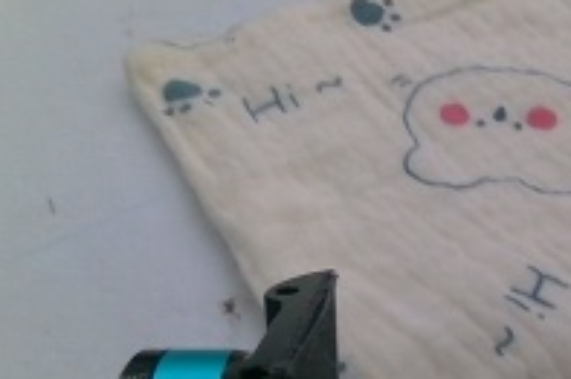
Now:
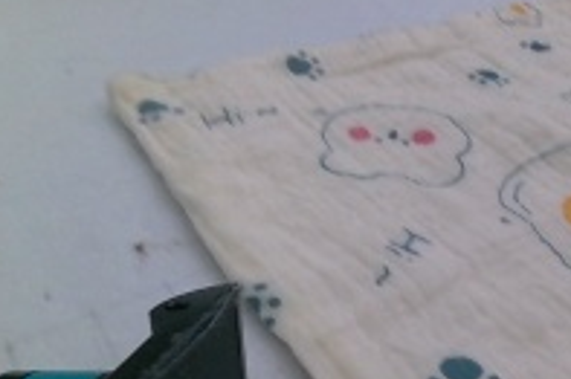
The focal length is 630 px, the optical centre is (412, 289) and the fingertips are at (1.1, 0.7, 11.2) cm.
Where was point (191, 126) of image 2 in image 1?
[231, 118]
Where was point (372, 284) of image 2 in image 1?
[490, 355]
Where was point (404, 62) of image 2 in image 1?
out of view
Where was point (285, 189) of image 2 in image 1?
[358, 209]
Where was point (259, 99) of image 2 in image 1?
[318, 69]
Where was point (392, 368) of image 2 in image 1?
out of view
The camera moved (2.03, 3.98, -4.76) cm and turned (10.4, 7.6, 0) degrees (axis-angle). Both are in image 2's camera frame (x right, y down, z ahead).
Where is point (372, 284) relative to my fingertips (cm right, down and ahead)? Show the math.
In image 1: (490, 355)
Lens distortion: small
With the camera's turn undone = (490, 355) rotated by (-10.4, -7.6, 0) degrees = (407, 473)
Parallax in y = 473 - 284 = 189 px
Pixels from centre = 473 - 289 = 184 px
Depth = (focal length · move down - pixels from centre · move ahead) / parallax = (630 · 3.98 - 184 · (-4.76)) / 189 = (2507.4 - (-875.84)) / 189 = 3383.24 / 189 = 17.9 cm
Right of the camera = (x - centre x) · depth / focal length = (372 - 412) · 17.9 / 630 = -1.1 cm
Down from the camera = (y - centre y) · depth / focal length = (284 - 289) · 17.9 / 630 = -0.1 cm
From the fingertips = (right, down, depth) - fingertips = (-1.1, -0.1, 17.9) - (1.1, 0.7, 11.2) = (-2.2, -0.8, 6.7) cm
Between the fingers? no
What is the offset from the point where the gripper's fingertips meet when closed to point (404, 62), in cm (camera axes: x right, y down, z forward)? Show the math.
In image 1: out of view, so can't triangulate
Depth ≈ 28.2 cm
Right of the camera = (x - centre x) · depth / focal length = (404 - 412) · 28.2 / 630 = -0.4 cm
Down from the camera = (y - centre y) · depth / focal length = (62 - 289) · 28.2 / 630 = -10.2 cm
From the fingertips = (right, down, depth) - fingertips = (-0.4, -10.2, 28.2) - (1.1, 0.7, 11.2) = (-1.5, -10.9, 17.0) cm
Between the fingers? no
